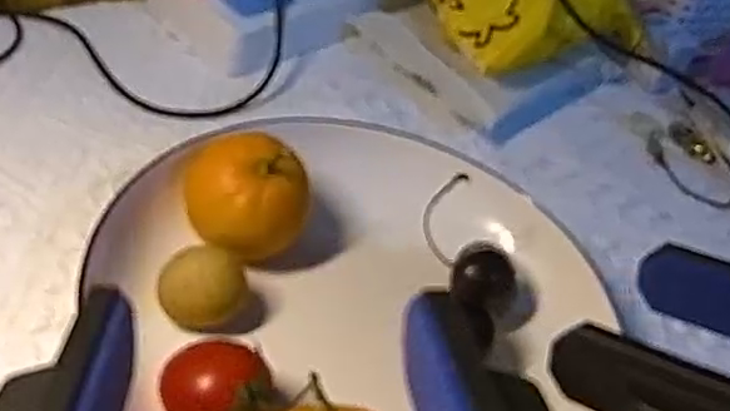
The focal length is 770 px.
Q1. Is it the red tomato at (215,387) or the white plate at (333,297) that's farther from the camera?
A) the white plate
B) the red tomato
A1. A

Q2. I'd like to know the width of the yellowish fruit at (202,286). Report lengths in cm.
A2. 2.7 cm

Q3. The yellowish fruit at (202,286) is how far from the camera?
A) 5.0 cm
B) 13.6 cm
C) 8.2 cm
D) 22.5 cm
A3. D

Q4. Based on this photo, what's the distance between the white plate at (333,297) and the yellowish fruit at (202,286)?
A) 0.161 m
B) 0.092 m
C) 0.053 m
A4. C

